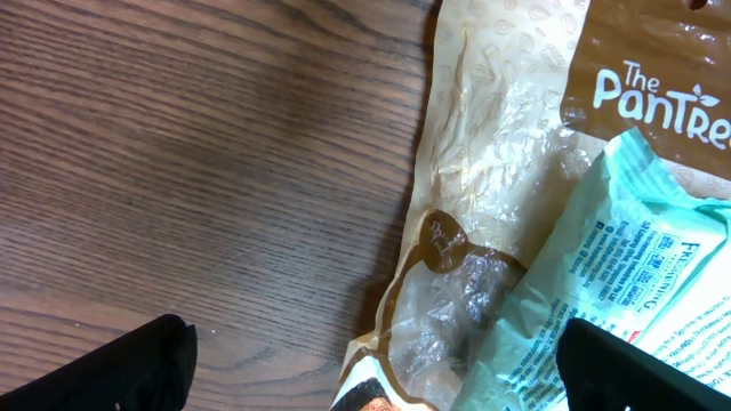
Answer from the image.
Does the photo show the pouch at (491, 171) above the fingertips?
yes
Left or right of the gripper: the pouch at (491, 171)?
right
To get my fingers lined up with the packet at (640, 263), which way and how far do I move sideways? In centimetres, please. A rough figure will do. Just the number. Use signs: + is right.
7
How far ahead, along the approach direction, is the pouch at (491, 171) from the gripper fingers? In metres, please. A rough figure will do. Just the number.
0.04
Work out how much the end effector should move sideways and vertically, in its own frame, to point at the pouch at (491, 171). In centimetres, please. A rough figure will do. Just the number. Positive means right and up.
[4, 3]
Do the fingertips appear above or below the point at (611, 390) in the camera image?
above
